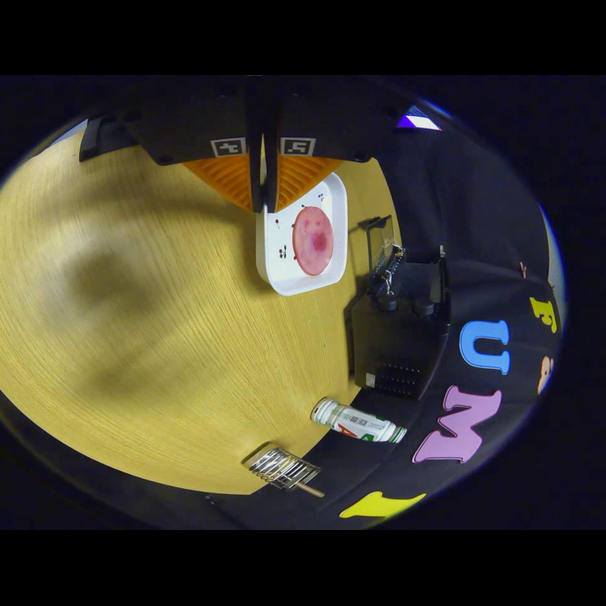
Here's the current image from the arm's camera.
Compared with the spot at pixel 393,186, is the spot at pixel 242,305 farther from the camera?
Nope.

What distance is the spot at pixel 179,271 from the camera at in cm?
Approx. 14.0 cm.

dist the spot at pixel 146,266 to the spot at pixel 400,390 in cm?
Approx. 49.9 cm.

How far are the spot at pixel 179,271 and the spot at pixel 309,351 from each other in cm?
Approx. 22.6 cm.

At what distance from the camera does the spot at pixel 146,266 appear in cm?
Approx. 11.7 cm.

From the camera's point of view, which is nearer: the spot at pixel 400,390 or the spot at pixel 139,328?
The spot at pixel 139,328.

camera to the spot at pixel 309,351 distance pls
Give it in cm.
Approx. 30.4 cm.

